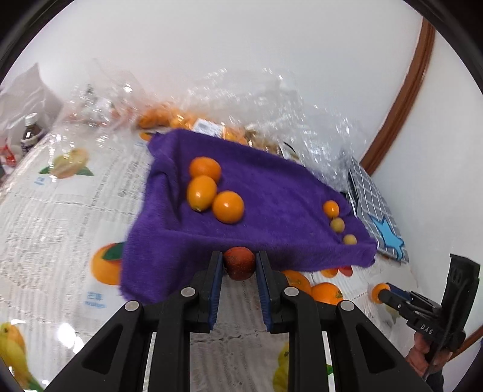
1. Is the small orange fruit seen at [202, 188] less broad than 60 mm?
Yes.
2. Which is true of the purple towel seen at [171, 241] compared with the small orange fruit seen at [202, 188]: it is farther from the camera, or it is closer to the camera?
closer
